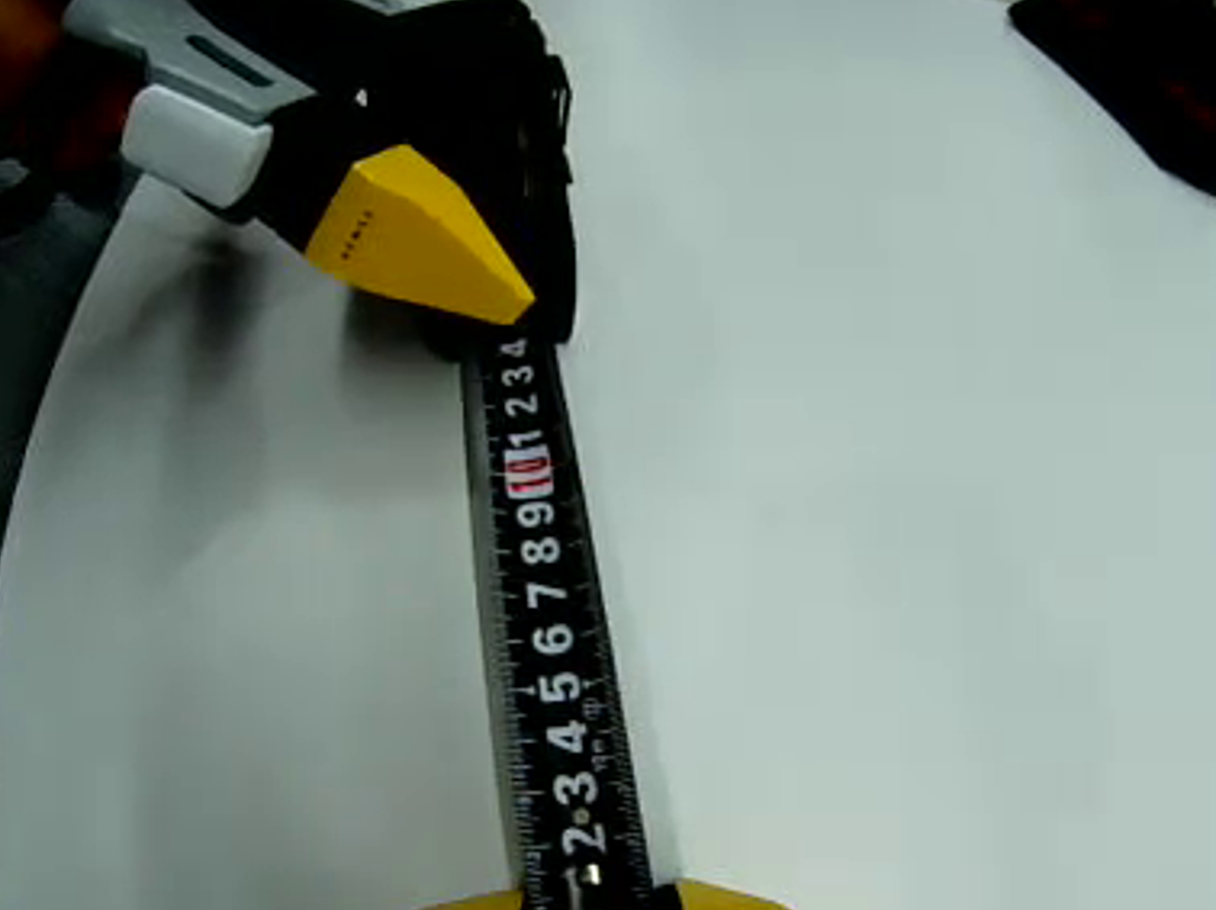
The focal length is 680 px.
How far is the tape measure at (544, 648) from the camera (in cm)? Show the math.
True size ≈ 2.3 cm
Opposite edges: (488, 658), (609, 637)
Apparent size = √((609 − 488)² + (658 − 637)²) = 123 px
Depth = focal length × true size ÷ apparent size = 680 × 2.3 ÷ 123 = 12.7 cm
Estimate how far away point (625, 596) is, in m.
0.15
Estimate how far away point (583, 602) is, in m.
0.13
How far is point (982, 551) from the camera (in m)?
0.15
